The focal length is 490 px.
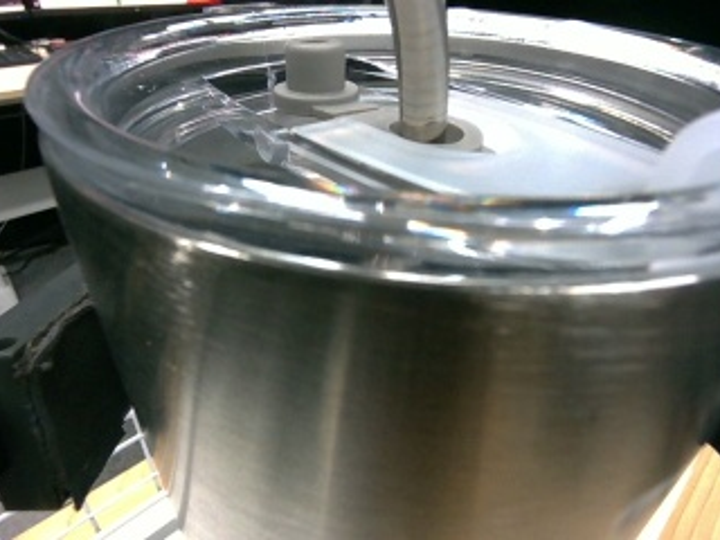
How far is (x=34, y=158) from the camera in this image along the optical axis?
1.82m

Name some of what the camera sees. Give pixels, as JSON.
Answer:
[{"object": "tumbler", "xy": [426, 381]}, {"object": "straw", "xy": [419, 61]}, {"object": "clear lid", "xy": [381, 145]}]

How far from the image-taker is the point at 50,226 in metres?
1.97

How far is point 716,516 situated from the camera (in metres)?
0.41

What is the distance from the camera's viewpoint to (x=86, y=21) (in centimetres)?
164.3

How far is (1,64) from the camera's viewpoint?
1.30 m

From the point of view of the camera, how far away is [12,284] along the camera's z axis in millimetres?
1737

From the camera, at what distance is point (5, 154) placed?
5.717ft
